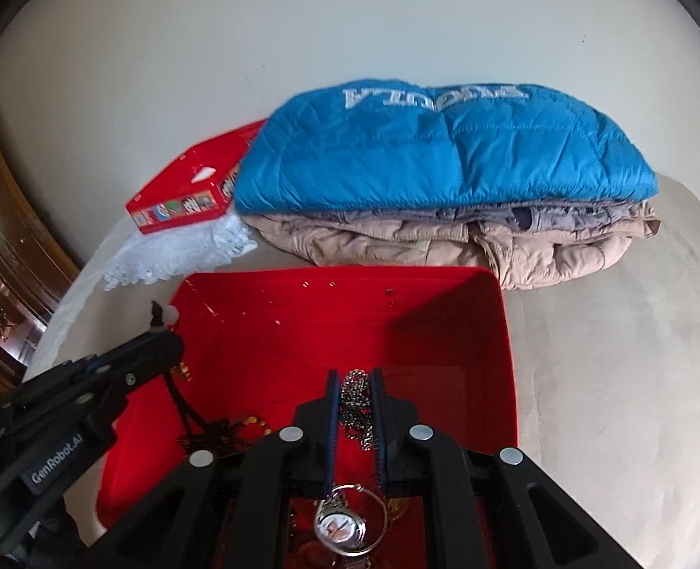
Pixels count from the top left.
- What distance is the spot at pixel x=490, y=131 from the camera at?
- Looks like 21.8 centimeters.
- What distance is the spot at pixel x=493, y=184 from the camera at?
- Looks like 22.0 centimeters.
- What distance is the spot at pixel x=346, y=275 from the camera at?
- Looks like 20.3 centimeters.
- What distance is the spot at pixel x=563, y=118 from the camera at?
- Looks like 20.2 centimeters.
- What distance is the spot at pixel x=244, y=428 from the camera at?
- Looks like 19.8 centimeters.
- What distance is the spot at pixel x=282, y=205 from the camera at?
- Looks like 29.7 centimeters.
